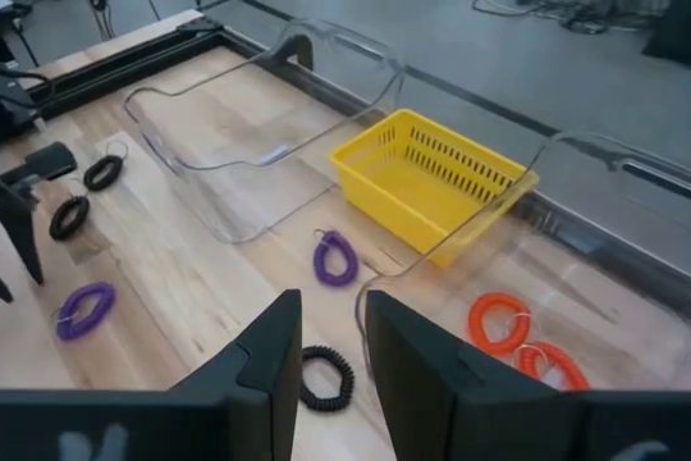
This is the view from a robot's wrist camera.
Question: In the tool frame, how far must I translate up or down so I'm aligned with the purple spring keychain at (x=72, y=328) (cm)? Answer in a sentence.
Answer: The up/down move of the end effector in its own frame that lines it up with the purple spring keychain at (x=72, y=328) is 14.7 centimetres down.

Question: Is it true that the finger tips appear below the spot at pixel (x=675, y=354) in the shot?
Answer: No.

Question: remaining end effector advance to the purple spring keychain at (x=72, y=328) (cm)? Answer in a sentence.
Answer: Only counting the approach direction, the purple spring keychain at (x=72, y=328) is forward of the fingertip plane by 20.9 centimetres.

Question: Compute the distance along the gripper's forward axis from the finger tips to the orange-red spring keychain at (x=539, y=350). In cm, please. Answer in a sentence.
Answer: Ignoring sideways offset, the orange-red spring keychain at (x=539, y=350) is ahead of the fingertips along the tool axis by 16.2 centimetres.

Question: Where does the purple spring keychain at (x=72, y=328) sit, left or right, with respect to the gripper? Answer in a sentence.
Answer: From the hand's current position, the purple spring keychain at (x=72, y=328) is to the left.

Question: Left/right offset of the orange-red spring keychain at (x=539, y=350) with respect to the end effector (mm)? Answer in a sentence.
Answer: Lining my fingers up with the orange-red spring keychain at (x=539, y=350) takes a sideways move of 171 millimetres to the right.

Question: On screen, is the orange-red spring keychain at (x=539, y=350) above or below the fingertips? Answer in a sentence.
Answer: The orange-red spring keychain at (x=539, y=350) appears below the fingertips in the photo.

